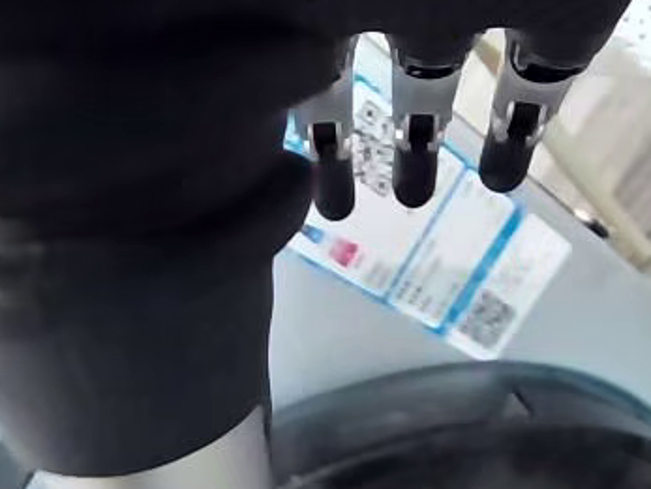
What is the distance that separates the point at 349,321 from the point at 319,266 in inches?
0.94

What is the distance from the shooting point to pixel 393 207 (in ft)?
0.640

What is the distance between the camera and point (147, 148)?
53 mm

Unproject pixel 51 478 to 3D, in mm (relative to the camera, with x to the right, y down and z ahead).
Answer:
(-31, 27, 71)

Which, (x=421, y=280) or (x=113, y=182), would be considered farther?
(x=421, y=280)

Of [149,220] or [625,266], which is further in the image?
[625,266]

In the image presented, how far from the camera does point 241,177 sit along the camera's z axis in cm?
6.2

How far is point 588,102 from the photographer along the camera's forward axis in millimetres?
1064

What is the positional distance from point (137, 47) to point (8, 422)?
0.148 feet

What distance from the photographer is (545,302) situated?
22.2 cm

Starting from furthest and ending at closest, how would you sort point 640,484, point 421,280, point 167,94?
point 640,484 → point 421,280 → point 167,94

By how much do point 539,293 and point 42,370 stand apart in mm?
195

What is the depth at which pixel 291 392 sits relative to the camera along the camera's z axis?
0.205 m

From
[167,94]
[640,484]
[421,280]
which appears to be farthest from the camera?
[640,484]

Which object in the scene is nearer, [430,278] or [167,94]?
[167,94]

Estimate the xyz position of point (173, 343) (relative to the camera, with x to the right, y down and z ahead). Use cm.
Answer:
(-1.6, 1.1, 6.4)

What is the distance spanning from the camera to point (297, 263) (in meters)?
0.192

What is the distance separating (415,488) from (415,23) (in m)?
0.204

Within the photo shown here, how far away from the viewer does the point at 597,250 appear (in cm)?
22.4

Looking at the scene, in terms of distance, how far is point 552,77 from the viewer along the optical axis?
0.375 feet

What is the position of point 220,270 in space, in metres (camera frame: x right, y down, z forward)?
(-0.011, 0.003, 0.064)

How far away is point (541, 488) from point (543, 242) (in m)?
0.118

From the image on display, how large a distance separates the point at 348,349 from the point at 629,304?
130mm
